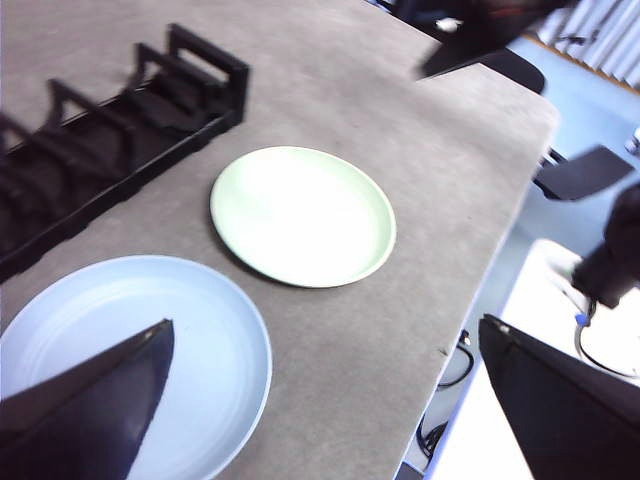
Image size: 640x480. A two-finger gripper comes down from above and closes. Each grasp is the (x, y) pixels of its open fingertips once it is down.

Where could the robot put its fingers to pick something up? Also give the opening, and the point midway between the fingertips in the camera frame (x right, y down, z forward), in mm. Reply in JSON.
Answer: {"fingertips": [[274, 300], [288, 264]], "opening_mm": 45, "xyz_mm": [-45, 41, 448]}

